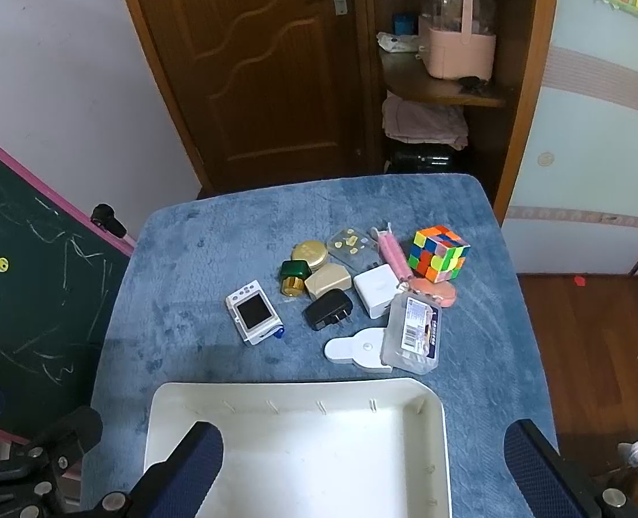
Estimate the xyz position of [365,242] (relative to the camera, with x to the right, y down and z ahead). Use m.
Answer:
(0.067, -0.024, 0.508)

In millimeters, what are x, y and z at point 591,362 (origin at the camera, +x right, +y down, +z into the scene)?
(965, 328, 939)

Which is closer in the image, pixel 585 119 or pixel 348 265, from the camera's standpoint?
pixel 348 265

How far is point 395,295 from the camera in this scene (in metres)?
0.440

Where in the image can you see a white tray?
[439,491]

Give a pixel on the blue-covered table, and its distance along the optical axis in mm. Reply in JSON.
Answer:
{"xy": [480, 394], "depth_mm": 365}

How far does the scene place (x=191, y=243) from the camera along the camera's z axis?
616 millimetres

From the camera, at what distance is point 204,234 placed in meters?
0.626

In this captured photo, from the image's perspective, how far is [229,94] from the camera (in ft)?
4.559

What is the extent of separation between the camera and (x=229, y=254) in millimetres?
580

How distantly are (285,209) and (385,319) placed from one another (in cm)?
28.1

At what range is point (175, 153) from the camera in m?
1.508

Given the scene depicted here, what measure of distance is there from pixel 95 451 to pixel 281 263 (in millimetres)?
413

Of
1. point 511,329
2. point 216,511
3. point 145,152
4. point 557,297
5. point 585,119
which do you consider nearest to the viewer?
point 216,511

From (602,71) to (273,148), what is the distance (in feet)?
4.458

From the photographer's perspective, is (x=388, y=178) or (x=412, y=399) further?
(x=388, y=178)

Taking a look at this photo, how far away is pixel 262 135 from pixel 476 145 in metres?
0.947

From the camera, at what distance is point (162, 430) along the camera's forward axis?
345 millimetres

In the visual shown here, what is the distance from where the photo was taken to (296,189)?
2.146 feet
